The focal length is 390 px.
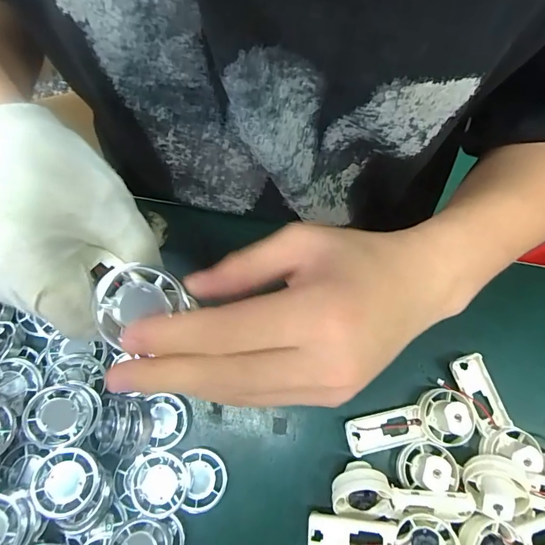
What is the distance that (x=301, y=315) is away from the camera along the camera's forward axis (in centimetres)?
14.7

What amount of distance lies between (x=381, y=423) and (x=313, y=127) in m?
0.213

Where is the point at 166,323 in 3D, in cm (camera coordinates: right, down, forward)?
(-4.3, 2.1, 15.7)

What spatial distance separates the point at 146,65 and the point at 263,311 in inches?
6.18

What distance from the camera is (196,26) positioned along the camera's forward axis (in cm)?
18.8

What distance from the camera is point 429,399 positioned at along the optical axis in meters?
0.283

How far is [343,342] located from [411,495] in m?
0.169

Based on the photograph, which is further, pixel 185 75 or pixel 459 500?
pixel 459 500

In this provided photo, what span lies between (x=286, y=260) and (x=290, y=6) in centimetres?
11.1

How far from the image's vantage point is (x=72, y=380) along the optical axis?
0.267 meters

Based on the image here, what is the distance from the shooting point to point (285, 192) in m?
0.274

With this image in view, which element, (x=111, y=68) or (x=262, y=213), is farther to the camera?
(x=262, y=213)

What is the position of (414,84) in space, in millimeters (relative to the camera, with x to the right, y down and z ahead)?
(73, -97, 201)

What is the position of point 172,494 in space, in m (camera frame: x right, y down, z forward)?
(-0.066, 0.147, 0.259)

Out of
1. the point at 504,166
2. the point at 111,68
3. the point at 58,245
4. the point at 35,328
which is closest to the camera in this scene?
the point at 58,245

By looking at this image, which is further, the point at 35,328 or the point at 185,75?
the point at 35,328

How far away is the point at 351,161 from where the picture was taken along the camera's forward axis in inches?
11.34

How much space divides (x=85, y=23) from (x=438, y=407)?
319mm

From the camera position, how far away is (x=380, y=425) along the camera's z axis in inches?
11.17

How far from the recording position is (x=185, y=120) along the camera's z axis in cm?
26.0

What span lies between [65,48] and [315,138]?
16.1 cm

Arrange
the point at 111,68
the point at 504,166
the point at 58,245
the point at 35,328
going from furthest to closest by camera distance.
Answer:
the point at 35,328
the point at 504,166
the point at 111,68
the point at 58,245

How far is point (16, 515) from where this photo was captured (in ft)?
0.767
